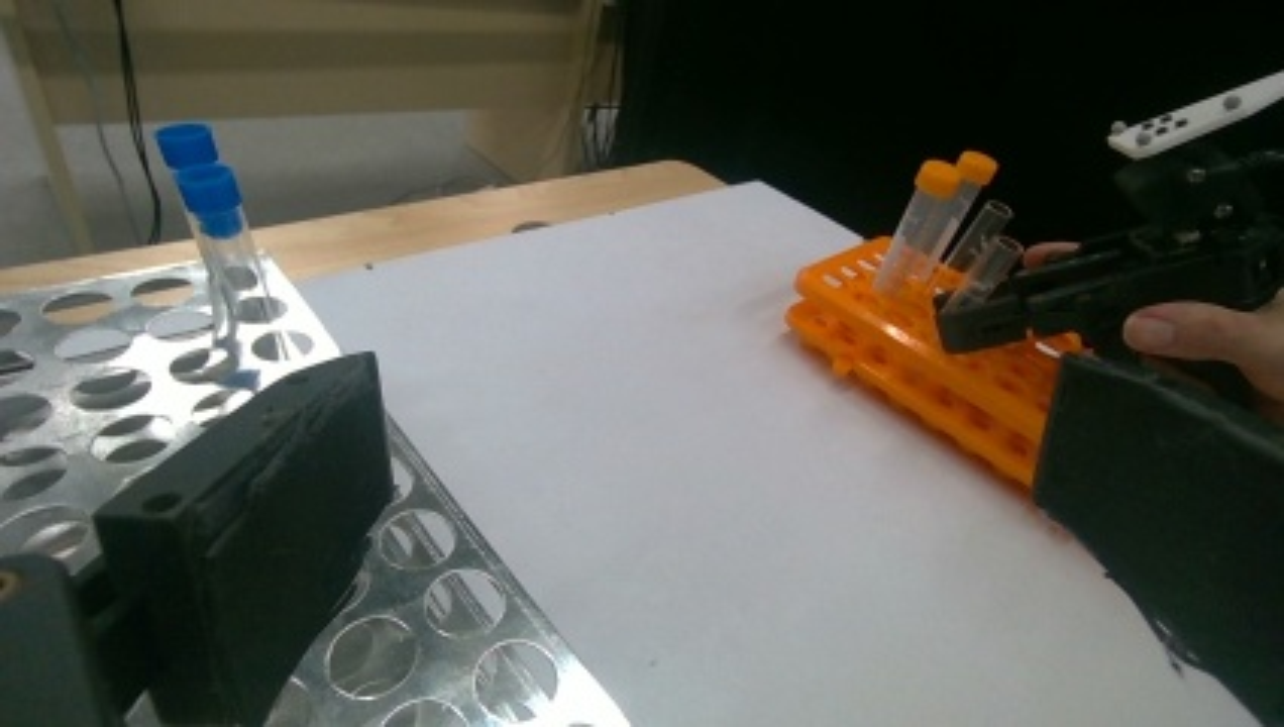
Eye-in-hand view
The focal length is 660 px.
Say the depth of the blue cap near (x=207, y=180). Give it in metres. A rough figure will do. Around 0.20 metres
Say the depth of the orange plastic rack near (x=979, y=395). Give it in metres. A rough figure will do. Around 0.34 metres
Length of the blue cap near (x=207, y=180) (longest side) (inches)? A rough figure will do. Around 1 inch
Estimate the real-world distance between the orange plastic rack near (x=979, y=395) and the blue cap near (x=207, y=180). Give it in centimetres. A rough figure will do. Around 35 centimetres
